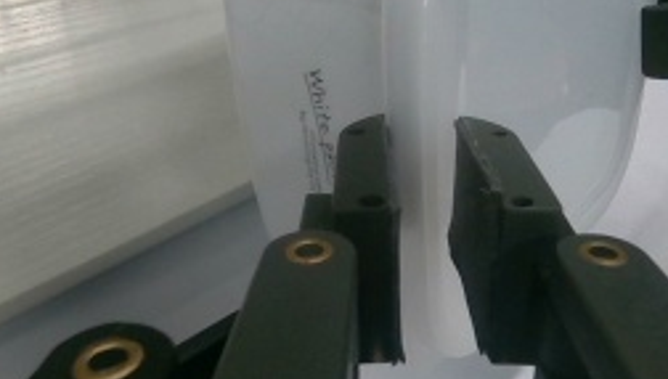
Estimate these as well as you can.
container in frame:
Yep
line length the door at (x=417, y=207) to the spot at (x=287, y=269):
Door not found
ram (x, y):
Not visible
